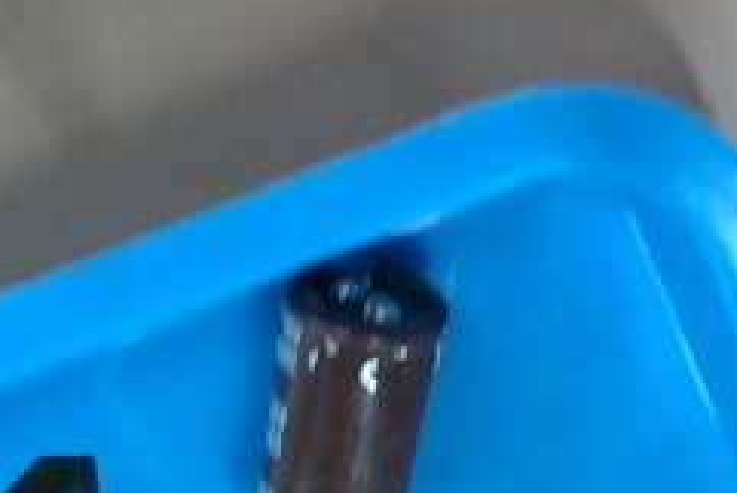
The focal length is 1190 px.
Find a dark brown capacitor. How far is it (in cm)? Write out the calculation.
Pixel: (350, 445)
Edge pixels: (266, 425), (417, 447)
Size in the image = √((417 − 266)² + (447 − 425)²) = 153 px
Physical size ≈ 2.7 cm
Depth = focal length × physical size ÷ size in the image = 1190 × 2.7 ÷ 153 = 21.0 cm
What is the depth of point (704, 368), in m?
0.229
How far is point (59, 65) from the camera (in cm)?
21.9
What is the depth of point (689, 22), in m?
0.216
